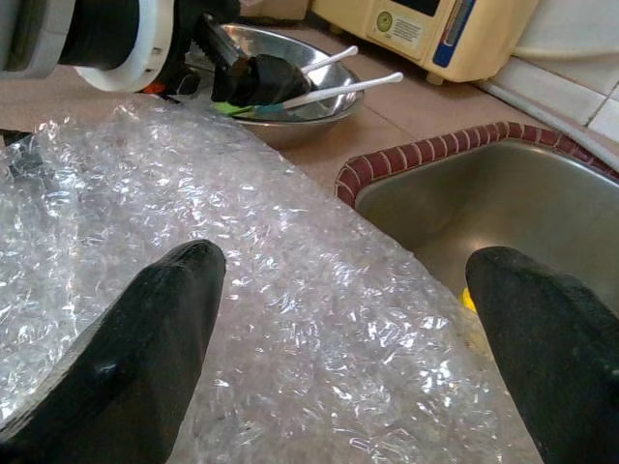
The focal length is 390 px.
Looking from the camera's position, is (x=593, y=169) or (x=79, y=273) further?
(x=593, y=169)

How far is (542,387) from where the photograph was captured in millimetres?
72

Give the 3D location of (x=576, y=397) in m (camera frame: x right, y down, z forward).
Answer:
(0.044, 0.028, 0.063)

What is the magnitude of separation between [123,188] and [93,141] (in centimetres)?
3.7

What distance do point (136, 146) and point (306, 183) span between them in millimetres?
73

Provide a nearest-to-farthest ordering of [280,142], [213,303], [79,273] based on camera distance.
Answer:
[213,303], [79,273], [280,142]

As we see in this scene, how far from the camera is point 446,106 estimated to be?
37.3cm

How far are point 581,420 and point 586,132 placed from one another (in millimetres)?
457

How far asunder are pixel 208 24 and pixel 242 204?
93mm

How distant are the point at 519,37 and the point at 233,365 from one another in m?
0.473

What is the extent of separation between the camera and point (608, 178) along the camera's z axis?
1.187ft

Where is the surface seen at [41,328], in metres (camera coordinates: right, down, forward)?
(-0.069, 0.026, 0.099)

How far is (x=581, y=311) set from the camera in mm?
64

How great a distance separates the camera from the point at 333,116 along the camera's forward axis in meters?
0.241

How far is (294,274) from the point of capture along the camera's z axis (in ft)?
0.391

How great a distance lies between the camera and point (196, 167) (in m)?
0.150

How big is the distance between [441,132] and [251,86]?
195mm

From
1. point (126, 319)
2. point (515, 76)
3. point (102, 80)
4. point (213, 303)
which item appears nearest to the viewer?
point (126, 319)

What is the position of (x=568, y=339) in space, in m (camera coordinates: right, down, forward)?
(0.044, 0.019, 0.065)

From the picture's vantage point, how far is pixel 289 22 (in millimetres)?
454

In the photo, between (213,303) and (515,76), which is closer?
(213,303)

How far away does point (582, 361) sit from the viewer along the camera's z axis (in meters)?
0.061

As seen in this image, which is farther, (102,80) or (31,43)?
(102,80)
